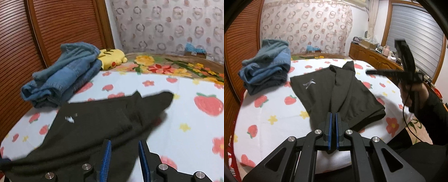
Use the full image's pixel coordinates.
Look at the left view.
What's the as-the-crow-flies distance from the yellow plush toy near column 112, row 57 to the pants near column 95, row 119 in inches? Round it.
34 inches

Range to the yellow plush toy near column 112, row 57 in inches? Round it.
41 inches

How far does the camera sit from the pants near column 95, row 119 in inches? Round it.
9 inches

Check which of the spot at column 177, row 128 and the spot at column 56, row 26 is farther from the camera.
the spot at column 56, row 26

Can you measure the spot at column 125, row 145 to the spot at column 165, row 48 in inches? Round it.
69 inches

